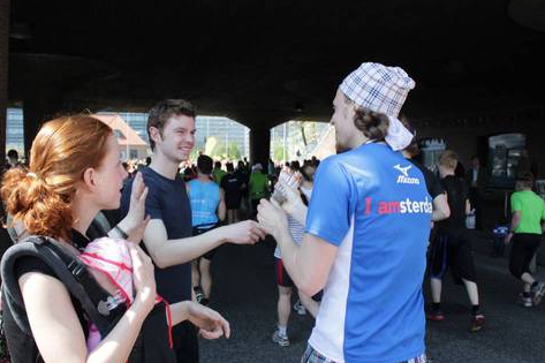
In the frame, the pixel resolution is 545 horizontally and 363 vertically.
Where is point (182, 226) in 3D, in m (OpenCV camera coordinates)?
(-0.50, 0.25, 2.92)

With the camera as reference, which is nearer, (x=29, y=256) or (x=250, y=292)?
(x=29, y=256)

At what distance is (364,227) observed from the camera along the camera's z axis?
1.98 meters

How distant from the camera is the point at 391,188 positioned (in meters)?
2.01

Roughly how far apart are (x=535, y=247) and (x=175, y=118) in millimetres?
6097

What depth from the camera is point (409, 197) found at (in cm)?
208

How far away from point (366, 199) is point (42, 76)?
21.0 metres

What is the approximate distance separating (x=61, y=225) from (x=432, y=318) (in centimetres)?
587

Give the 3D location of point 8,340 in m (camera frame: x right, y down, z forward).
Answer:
(-0.73, 0.44, 1.44)

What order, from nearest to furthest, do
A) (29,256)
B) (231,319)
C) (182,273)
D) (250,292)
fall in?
(29,256) < (182,273) < (231,319) < (250,292)

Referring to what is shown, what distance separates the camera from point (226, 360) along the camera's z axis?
17.0ft

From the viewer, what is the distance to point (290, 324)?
6.35 meters

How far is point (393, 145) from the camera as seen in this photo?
6.91ft

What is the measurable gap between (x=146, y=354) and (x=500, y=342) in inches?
206

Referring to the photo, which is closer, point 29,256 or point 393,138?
point 29,256

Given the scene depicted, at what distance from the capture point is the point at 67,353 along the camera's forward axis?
1300mm

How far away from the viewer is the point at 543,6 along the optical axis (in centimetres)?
1177

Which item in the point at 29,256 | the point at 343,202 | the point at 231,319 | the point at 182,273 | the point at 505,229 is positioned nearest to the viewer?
the point at 29,256

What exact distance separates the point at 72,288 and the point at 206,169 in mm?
6119

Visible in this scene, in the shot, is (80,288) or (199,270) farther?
(199,270)

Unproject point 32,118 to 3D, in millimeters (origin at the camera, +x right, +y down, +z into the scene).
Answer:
(-10111, -2676, 22269)

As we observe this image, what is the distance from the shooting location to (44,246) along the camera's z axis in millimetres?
1373

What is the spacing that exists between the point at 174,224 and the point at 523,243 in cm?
599
